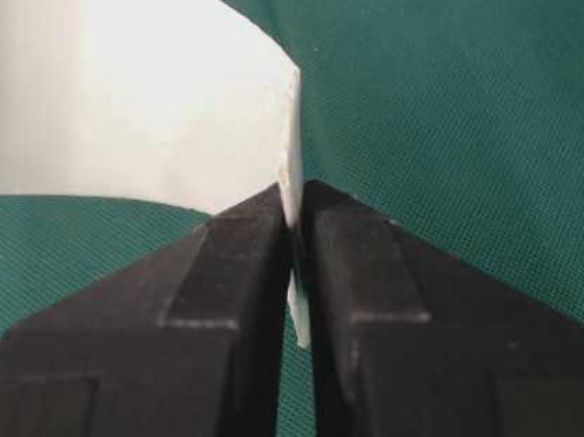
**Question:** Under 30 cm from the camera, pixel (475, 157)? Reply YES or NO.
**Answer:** YES

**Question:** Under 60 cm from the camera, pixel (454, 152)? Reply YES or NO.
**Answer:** YES

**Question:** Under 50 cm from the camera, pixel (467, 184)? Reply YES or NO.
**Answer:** YES

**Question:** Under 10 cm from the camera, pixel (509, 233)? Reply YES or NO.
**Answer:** NO

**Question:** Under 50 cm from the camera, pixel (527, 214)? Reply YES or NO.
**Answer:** YES

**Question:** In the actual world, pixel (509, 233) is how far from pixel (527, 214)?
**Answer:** 0.008 m

